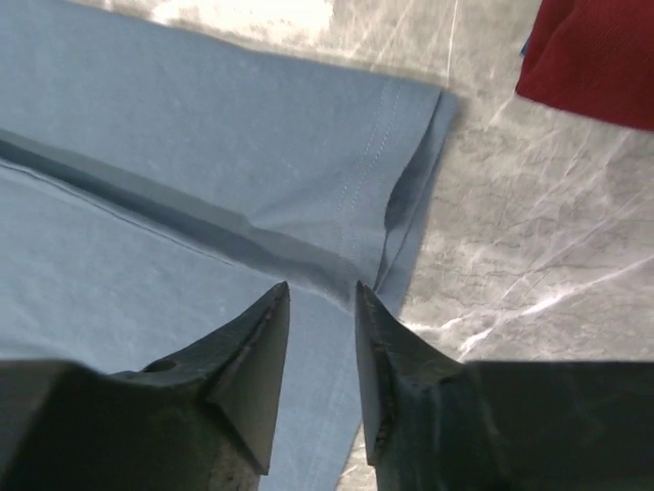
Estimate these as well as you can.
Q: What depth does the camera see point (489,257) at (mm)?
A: Point (489,257) sits about 192mm away.
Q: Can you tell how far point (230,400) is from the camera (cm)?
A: Its depth is about 7.1cm.
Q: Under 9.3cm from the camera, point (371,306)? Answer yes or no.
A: No
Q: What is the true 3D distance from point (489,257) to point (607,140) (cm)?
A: About 6.8cm.
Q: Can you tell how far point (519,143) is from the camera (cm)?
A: That's 16.8cm.
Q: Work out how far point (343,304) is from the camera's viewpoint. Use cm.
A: The camera is 22.1cm from point (343,304).
